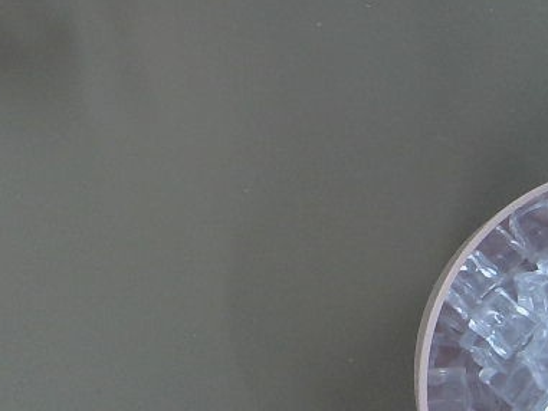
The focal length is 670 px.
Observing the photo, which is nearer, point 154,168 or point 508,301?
point 508,301

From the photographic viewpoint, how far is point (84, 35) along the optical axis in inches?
15.45

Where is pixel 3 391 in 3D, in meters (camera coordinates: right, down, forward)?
(-0.153, 0.106, 0.378)

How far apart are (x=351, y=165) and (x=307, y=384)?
128 millimetres

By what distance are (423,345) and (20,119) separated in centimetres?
25.8

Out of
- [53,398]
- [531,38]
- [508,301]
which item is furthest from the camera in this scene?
[531,38]

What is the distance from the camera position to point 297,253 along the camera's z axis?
39.2cm

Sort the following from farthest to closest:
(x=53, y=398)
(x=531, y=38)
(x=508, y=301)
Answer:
(x=531, y=38) → (x=53, y=398) → (x=508, y=301)

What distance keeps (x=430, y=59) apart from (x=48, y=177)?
23.8cm

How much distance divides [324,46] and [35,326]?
0.774ft

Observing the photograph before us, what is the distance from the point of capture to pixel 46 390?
1.246 feet

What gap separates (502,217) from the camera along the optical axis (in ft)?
0.99

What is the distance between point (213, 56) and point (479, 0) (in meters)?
0.17

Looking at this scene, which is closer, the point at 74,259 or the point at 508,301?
the point at 508,301

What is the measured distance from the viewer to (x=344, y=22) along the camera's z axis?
402mm

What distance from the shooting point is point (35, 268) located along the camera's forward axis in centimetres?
38.3

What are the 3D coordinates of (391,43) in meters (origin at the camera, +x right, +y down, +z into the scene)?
(0.071, -0.097, 0.402)

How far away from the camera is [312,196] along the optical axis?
0.40 meters

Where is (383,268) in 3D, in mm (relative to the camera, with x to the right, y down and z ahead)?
(63, 36, 394)

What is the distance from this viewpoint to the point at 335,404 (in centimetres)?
38.9

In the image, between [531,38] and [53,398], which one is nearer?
[53,398]

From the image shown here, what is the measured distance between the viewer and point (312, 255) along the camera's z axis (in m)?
0.39

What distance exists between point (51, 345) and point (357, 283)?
179mm
